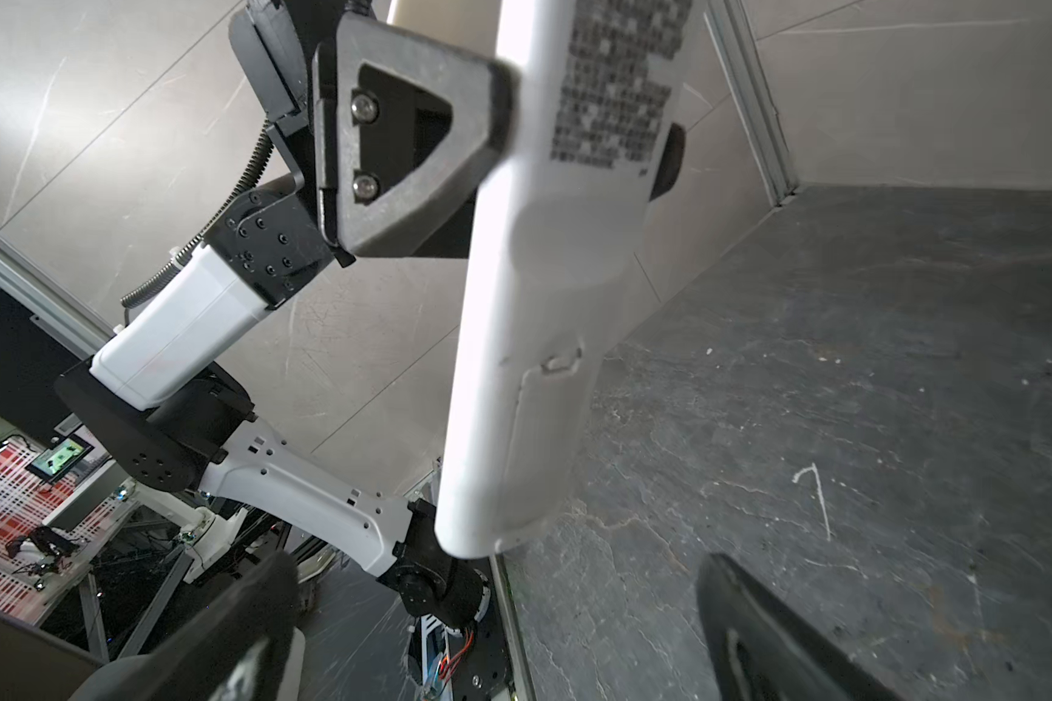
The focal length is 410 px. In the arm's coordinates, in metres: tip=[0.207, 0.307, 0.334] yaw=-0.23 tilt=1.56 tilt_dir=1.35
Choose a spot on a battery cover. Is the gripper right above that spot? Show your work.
Battery cover: at (530, 453)
Where the gripper would land: below the picture
Gap right in the picture ~ 0.009 m
Gap up in the picture ~ 0.036 m
Picture right, in the arm's axes = (cos(yaw), sin(yaw)) = (cos(-0.23), sin(-0.23)) = (0.974, -0.228)
Picture up, in the arm's axes = (-sin(yaw), cos(yaw)) = (0.228, 0.974)
Move = gap right * picture right + gap up * picture up = 0.009 * (0.974, -0.228) + 0.036 * (0.228, 0.974) = (0.017, 0.033) m
Goal = tip + move = (0.207, 0.307) + (0.017, 0.033) = (0.224, 0.340) m
Length of the move = sqrt(0.017**2 + 0.033**2) = 0.037 m
Lined up (within 0.02 m)? 0.037 >= 0.02, so no
